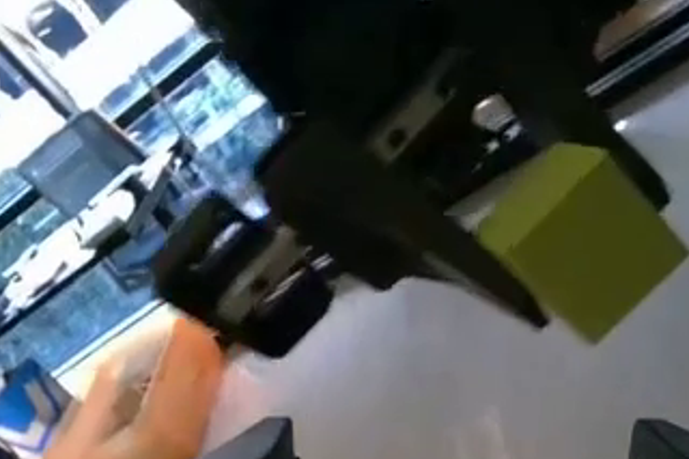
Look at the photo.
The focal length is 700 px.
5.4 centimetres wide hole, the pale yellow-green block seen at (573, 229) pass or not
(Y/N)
Y
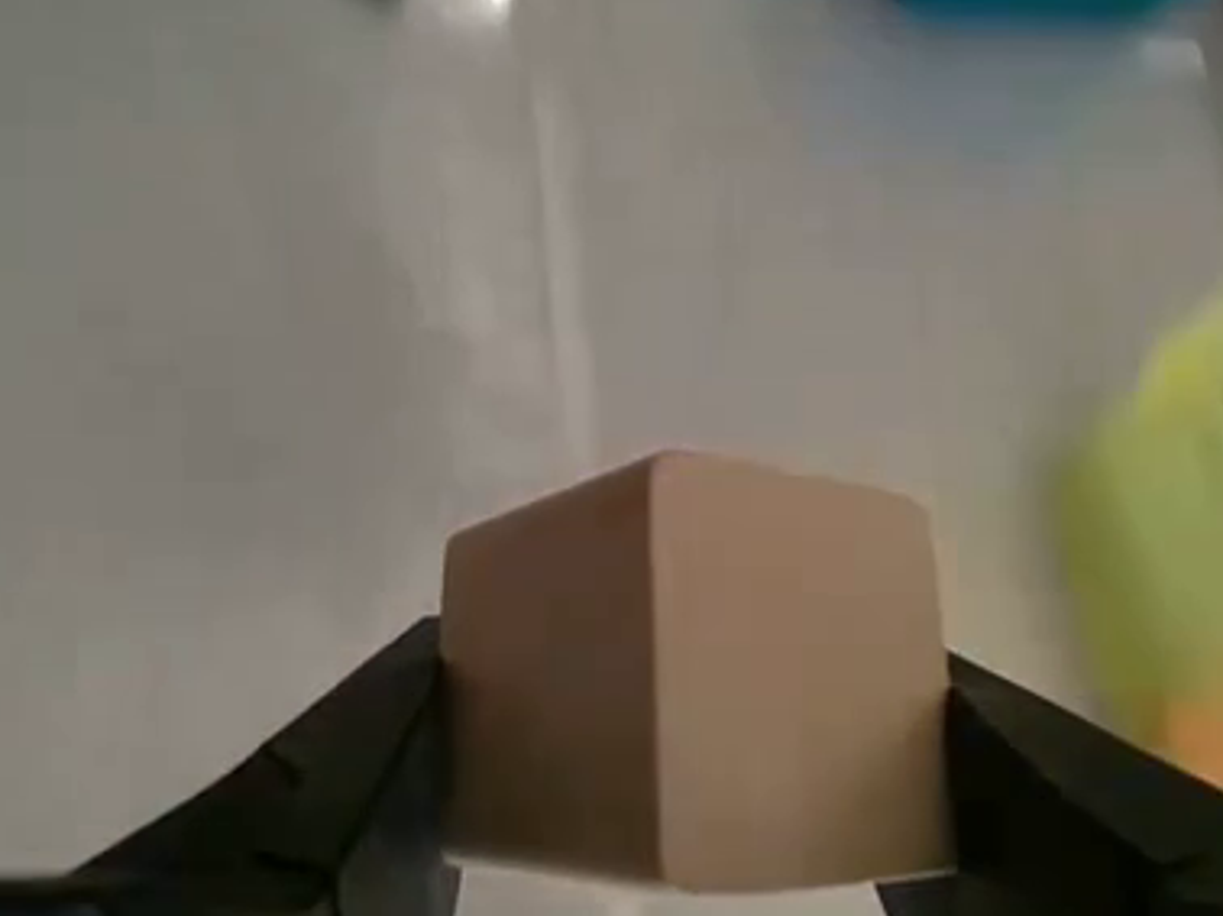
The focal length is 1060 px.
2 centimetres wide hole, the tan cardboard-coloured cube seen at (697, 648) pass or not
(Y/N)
N
